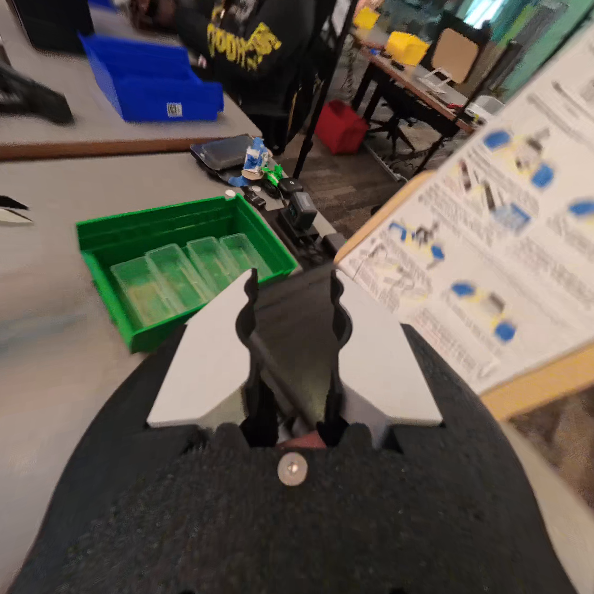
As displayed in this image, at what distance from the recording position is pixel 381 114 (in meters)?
3.119

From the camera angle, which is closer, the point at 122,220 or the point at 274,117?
the point at 122,220

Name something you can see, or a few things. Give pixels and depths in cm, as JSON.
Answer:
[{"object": "blue bin", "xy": [151, 80], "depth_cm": 61.2}, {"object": "large printed board", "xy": [482, 241], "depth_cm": 34.1}]

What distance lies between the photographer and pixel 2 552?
25.9 centimetres

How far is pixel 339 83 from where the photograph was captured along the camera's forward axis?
3092 millimetres

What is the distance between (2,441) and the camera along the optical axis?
30.2cm

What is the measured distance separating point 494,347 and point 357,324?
35.2 centimetres

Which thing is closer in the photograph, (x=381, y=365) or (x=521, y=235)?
(x=381, y=365)

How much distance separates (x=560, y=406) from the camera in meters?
1.475

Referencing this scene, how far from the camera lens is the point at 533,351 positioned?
1.044ft

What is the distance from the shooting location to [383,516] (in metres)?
0.043

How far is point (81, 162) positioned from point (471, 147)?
76.8cm

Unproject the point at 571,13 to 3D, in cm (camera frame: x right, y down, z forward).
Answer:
(311.2, -321.7, 282.8)

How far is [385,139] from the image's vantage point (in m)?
2.824

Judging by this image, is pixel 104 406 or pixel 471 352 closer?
pixel 104 406

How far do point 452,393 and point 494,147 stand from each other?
40.3 centimetres

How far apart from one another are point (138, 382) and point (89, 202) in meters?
0.631

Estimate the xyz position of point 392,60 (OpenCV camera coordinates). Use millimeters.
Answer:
(761, -1892, 1994)
